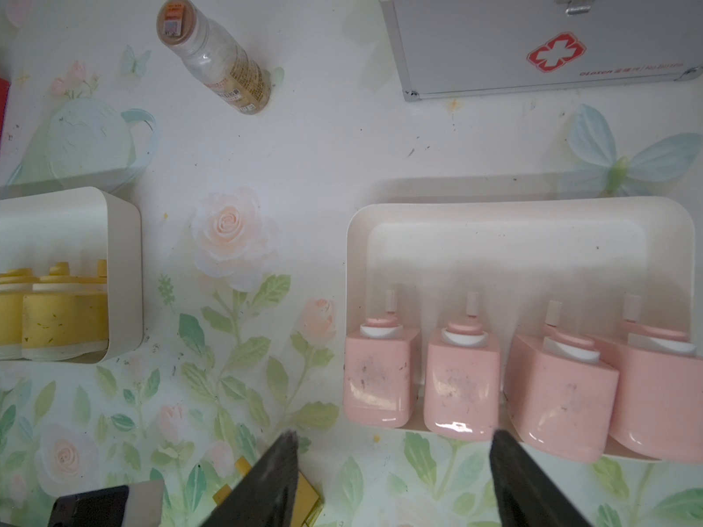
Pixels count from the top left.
Is 50 centimeters more than the distance from the fingertips to the yellow sharpener seen at (309, 502)?
A: No B: Yes
-> B
